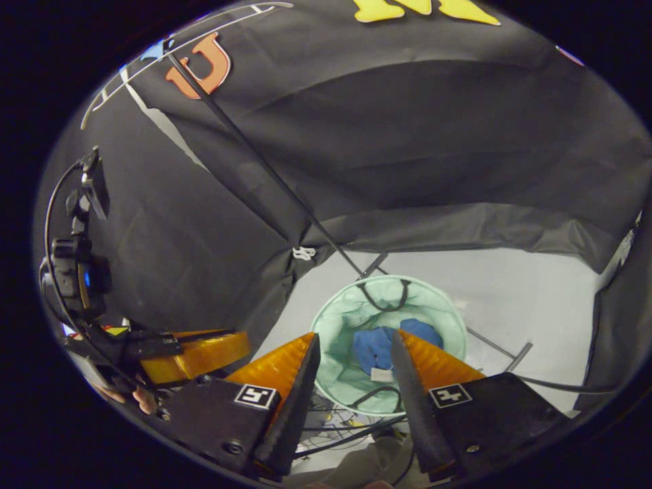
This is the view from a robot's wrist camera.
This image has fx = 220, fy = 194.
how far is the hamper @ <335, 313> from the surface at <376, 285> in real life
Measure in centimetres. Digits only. 12.8
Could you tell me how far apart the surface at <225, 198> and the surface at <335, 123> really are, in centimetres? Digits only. 49.0
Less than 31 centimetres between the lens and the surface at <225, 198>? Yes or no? no
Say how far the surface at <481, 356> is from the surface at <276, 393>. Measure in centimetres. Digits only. 74.8
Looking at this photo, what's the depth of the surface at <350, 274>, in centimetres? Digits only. 99.7
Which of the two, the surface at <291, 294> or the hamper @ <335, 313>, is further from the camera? surface at <291, 294>
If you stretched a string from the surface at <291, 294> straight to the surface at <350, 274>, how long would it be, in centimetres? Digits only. 38.9
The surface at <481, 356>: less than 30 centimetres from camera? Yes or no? no
